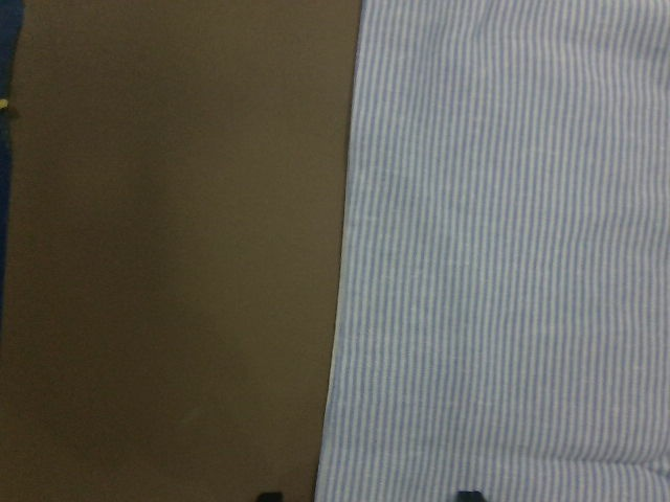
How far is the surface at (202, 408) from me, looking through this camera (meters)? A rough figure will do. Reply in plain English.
The surface at (202, 408) sits 0.15 m from the camera.
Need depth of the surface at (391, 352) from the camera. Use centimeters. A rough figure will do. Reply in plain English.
In this image, the depth of the surface at (391, 352) is roughly 15 cm.
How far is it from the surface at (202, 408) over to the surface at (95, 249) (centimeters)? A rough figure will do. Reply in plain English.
The direct distance between the surface at (202, 408) and the surface at (95, 249) works out to 6 cm.
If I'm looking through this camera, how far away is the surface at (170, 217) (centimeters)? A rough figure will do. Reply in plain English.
The surface at (170, 217) is at a depth of 15 cm.
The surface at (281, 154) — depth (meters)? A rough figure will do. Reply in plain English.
The surface at (281, 154) is at a depth of 0.15 m.
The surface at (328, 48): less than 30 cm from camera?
yep
